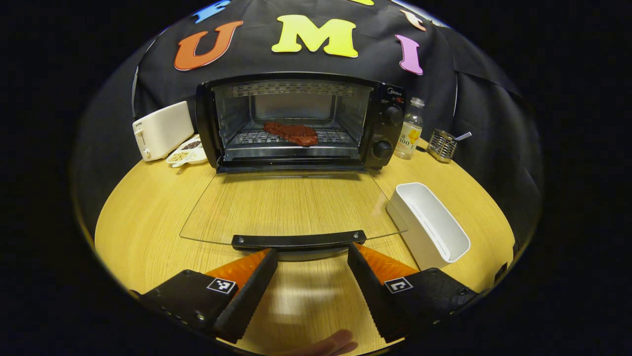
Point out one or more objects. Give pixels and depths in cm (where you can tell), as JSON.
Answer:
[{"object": "white tray", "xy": [429, 225], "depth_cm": 18.3}, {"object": "oven", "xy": [301, 121], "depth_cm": 39.9}, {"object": "tabletop", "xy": [148, 217]}]

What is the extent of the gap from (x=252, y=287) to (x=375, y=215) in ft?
0.610

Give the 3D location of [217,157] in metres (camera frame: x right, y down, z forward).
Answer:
(-0.167, -0.046, 0.236)

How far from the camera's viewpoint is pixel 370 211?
0.706ft

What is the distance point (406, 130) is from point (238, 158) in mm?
367

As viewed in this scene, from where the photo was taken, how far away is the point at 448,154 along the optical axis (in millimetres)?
349

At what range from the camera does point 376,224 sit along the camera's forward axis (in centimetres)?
19.6

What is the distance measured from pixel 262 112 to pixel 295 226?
0.360 meters

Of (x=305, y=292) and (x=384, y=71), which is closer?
(x=305, y=292)

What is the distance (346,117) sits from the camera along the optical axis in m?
0.314

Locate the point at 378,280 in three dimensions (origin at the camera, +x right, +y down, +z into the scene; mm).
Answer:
(40, 70, 74)

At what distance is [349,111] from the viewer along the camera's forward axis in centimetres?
29.0

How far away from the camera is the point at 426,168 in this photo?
1.099ft

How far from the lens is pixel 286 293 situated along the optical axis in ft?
0.381

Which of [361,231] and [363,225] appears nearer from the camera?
[361,231]

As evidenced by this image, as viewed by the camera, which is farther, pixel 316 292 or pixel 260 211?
pixel 260 211

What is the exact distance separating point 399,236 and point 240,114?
15.66 inches

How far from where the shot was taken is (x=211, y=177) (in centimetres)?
26.1
